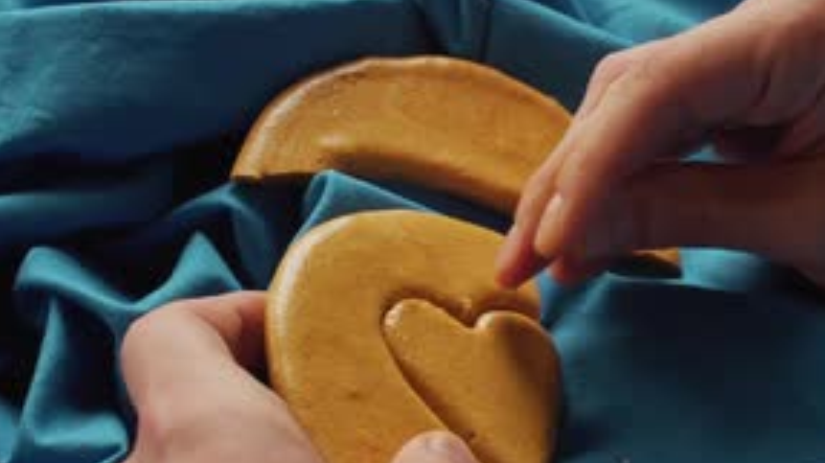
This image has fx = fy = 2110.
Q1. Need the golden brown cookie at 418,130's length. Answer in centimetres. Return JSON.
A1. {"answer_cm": 11.9}

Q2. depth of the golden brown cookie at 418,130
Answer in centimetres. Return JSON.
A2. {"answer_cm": 57.0}

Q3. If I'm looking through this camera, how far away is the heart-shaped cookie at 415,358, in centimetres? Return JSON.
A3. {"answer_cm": 52.1}

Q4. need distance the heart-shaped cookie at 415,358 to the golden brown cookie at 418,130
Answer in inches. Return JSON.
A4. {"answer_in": 3.1}

